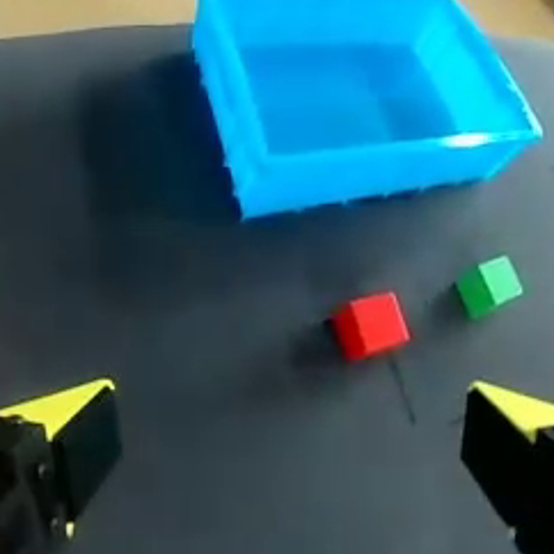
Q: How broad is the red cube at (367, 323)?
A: 1.5 inches
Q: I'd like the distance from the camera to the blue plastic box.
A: 15.0 inches
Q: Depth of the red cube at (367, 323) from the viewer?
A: 10.2 inches
